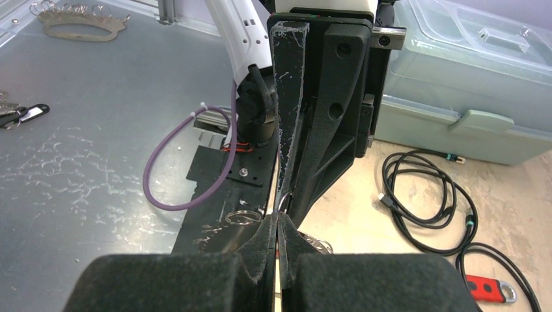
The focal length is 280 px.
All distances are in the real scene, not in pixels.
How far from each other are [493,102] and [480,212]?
0.679 feet

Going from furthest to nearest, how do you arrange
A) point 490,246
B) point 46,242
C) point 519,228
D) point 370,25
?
1. point 519,228
2. point 490,246
3. point 46,242
4. point 370,25

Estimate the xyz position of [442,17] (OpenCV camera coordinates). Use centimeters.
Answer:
(26.9, -23.7, 46.5)

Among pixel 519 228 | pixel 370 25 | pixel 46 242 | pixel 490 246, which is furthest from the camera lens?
pixel 519 228

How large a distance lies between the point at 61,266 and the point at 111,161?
0.150 m

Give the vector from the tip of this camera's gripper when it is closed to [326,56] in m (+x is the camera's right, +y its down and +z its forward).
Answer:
(0.026, -0.081, 0.002)

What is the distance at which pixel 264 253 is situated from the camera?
0.084 m

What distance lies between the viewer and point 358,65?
0.146 m

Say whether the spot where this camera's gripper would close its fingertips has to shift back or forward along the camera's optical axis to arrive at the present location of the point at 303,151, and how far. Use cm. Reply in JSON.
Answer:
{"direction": "forward", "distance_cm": 2.7}

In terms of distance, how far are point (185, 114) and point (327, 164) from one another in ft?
1.233

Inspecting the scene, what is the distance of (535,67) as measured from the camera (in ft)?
1.435

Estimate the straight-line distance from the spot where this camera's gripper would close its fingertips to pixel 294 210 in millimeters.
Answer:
26

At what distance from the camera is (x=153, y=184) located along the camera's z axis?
41.0cm

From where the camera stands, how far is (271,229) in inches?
4.29

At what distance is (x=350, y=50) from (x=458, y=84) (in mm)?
393

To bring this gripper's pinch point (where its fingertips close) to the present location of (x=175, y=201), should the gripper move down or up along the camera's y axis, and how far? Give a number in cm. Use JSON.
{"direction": "down", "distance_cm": 3.3}

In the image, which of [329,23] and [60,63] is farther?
[60,63]

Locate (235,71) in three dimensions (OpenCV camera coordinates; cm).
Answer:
(-6.4, -12.3, 39.2)

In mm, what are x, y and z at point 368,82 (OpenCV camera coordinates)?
(57, -50, 183)

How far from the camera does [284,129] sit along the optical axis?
0.568 ft

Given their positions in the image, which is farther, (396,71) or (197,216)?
(396,71)

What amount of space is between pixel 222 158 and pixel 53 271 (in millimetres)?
252

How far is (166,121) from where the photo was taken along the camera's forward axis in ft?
1.565

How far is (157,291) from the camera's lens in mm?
31

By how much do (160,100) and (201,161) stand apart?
0.483 feet

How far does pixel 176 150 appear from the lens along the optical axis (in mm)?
450

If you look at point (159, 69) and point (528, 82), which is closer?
point (528, 82)
